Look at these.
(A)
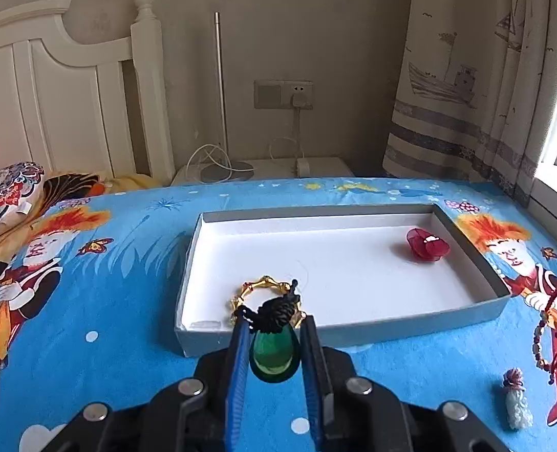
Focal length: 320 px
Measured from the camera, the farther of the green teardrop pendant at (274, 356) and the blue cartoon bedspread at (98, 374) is the blue cartoon bedspread.
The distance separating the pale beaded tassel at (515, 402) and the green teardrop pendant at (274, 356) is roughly 0.209 m.
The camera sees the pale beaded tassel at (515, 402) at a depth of 0.161 m.
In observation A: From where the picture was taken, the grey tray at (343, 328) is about 0.217 m away.
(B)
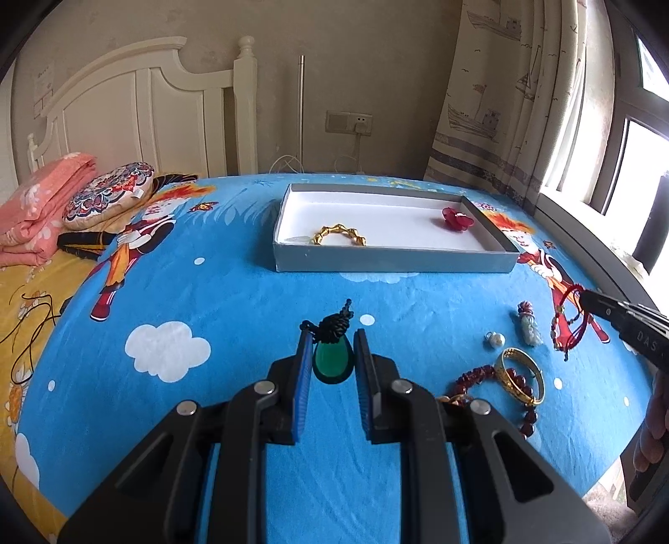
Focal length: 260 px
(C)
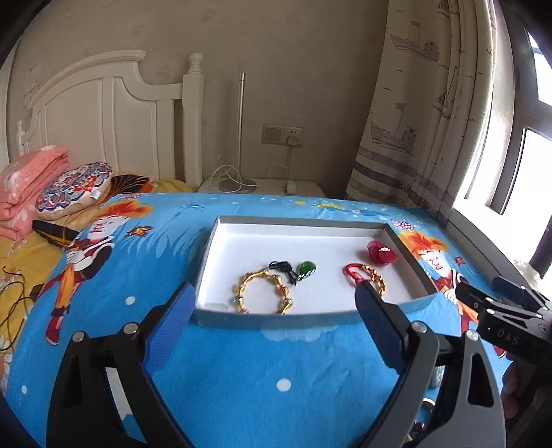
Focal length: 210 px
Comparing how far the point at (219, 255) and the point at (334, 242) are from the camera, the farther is the point at (334, 242).
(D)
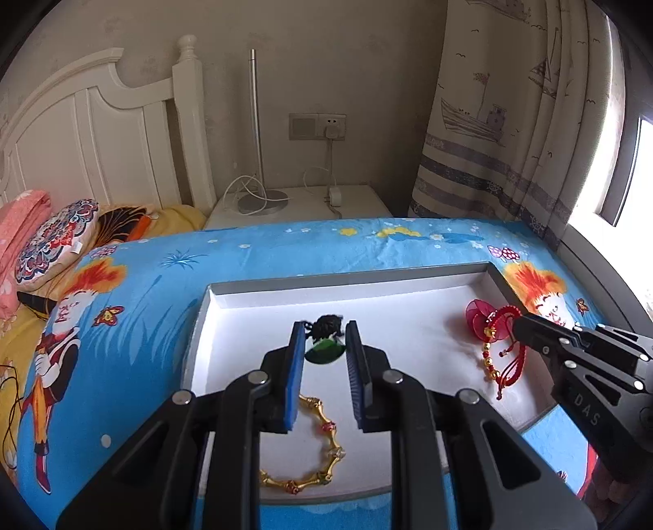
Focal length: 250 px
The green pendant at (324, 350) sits 0.121 m from the camera.
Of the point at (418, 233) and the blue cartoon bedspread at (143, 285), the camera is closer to the blue cartoon bedspread at (143, 285).
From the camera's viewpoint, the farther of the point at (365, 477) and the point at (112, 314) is the point at (112, 314).
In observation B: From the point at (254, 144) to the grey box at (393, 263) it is 0.828 m.
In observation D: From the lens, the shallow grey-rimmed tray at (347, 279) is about 0.225 m away.
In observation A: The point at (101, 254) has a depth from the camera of 0.331 m.
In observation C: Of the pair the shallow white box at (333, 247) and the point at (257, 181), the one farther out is the point at (257, 181).
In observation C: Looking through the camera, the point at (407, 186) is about 0.624 m away.
